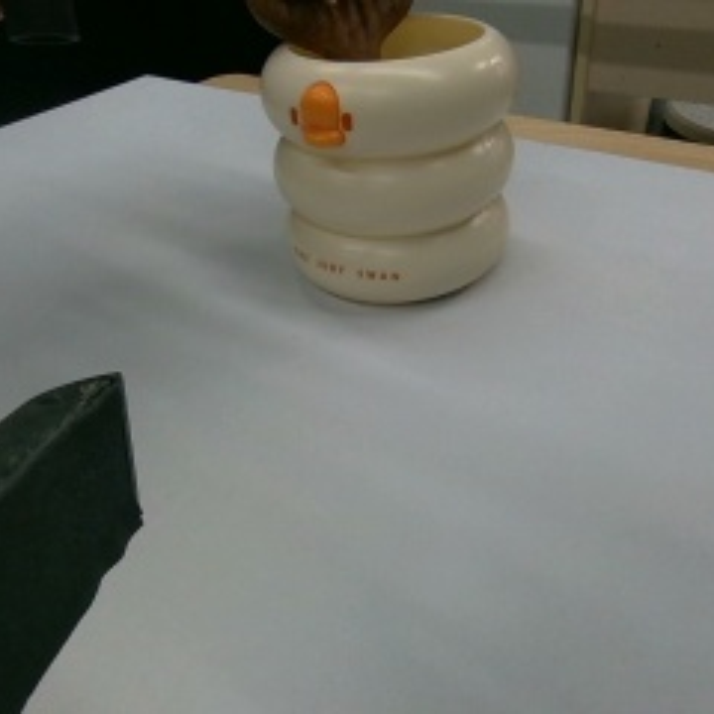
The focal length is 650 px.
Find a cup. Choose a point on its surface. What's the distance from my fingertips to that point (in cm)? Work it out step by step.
Where the fingertips would meet: pixel (424, 394), depth ≈ 11.2 cm
Cup: pixel (391, 159), depth ≈ 24.1 cm
Forward = object depth - fingertip depth = 24.1 - 11.2 = 12.9 cm
Right of the fingertips ≈ -0.2 cm
Down from the fingertips ≈ -8.0 cm
Straight-line distance = √(forward² + right² + down²) = √(12.9² + (-0.2)² + (-8.0)²) = 15.2 cm
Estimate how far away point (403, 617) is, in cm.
17.0
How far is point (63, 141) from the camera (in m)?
0.49
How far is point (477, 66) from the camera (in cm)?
23.4
